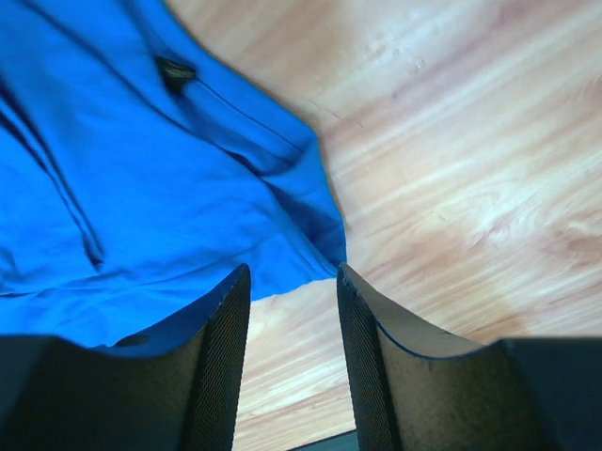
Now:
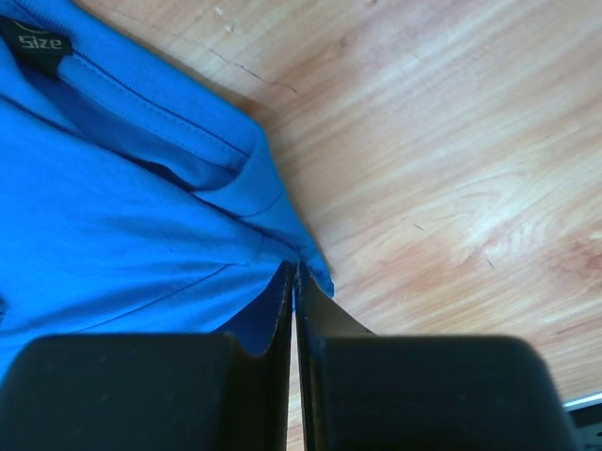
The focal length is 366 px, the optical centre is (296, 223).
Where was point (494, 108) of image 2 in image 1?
[494, 136]
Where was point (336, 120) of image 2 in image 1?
[387, 144]
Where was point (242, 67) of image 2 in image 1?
[328, 111]
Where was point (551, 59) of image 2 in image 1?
[531, 105]
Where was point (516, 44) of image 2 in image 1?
[507, 96]
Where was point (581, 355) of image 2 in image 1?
[570, 323]
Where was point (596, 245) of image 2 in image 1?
[573, 232]
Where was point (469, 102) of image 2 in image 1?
[477, 132]
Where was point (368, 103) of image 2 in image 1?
[409, 133]
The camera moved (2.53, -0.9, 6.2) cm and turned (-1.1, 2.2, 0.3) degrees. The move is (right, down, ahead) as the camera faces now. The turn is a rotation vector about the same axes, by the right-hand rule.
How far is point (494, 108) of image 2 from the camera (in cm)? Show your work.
Same point in image 1: (494, 136)
Lens distortion: small
Without the rotation = (494, 136) rotated by (1.1, -2.2, -0.3) degrees = (477, 129)
Shift in y = 129 − 108 = 21 px
Pixels from centre = 129 − 223 = -94 px
Depth = (focal length × move down − pixels from centre × move ahead) / shift = (366 × (-0.9) − (-94) × 6.2) / 21 = (-329.4 − (-582.8)) / 21 = 253.4 / 21 = 12.1 cm
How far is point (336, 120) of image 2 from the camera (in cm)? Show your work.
Same point in image 1: (387, 144)
Lens distortion: small
Without the rotation = (387, 144) rotated by (1.1, -2.2, -0.3) degrees = (372, 137)
Shift in x = 372 − 336 = 36 px
Pixels from centre = 372 − 296 = 76 px
Depth = (focal length × move right − pixels from centre × move ahead) / shift = (366 × 2.53 − 76 × 6.2) / 36 = (925.98 − 471.2) / 36 = 454.78 / 36 = 12.6 cm
